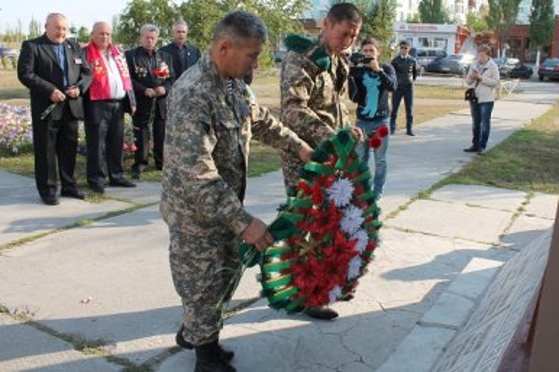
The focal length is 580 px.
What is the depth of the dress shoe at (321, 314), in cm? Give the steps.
Edge pixels: (305, 312), (338, 314)
Actual span parallel to the image plane ≈ 21.2 cm
Span in pixels = √((338 - 305)² + (314 - 312)²) = 33 px
Distance from the camera = focal length × actual span / span in pixels = 580 × 21.2 / 33 = 372.6 cm
